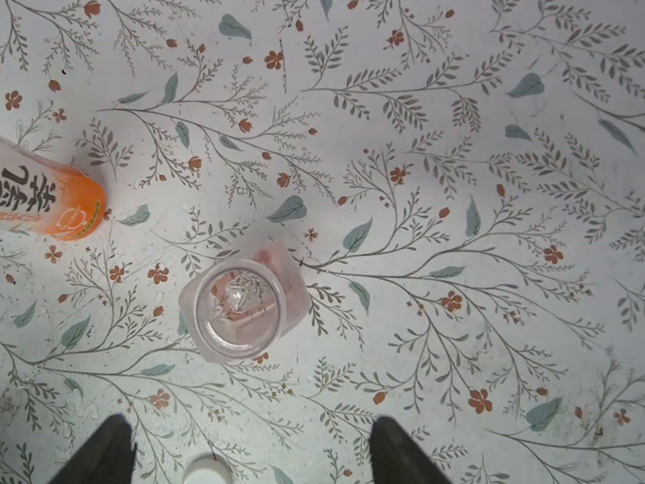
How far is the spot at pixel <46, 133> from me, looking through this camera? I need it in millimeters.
276 mm
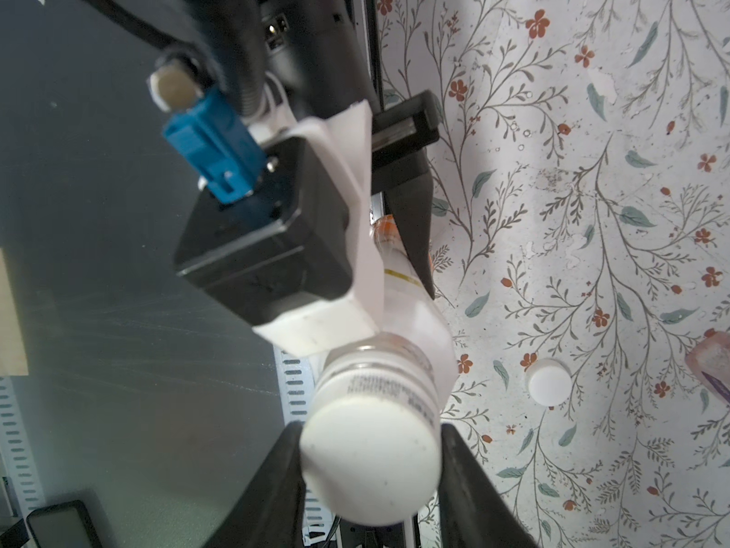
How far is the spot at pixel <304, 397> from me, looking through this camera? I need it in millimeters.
333 mm
